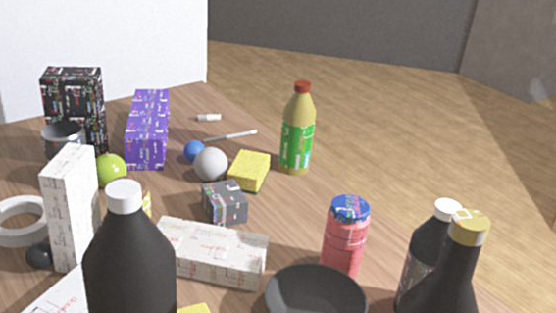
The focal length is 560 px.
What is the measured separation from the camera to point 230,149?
1.152m

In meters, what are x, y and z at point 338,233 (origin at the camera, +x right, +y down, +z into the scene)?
(0.084, 0.107, 0.802)

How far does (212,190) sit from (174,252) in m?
0.425

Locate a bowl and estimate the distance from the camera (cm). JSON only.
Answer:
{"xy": [316, 301], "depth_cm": 80.2}

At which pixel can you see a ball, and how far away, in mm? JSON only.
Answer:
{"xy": [210, 164], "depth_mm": 1008}

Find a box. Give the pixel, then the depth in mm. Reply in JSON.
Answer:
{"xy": [71, 203], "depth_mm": 744}

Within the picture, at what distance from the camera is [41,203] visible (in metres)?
0.906

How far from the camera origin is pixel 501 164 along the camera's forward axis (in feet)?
8.753

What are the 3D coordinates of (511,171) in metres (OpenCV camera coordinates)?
(1.022, 0.067, 2.622)

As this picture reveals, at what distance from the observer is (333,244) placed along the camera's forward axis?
0.816m

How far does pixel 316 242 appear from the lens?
0.920 meters

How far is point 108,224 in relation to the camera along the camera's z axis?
18.70 inches

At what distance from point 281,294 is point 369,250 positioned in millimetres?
191

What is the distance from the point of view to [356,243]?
0.811m

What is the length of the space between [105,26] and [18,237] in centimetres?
56.1

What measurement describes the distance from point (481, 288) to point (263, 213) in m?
0.356

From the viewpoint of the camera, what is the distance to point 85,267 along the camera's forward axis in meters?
0.488
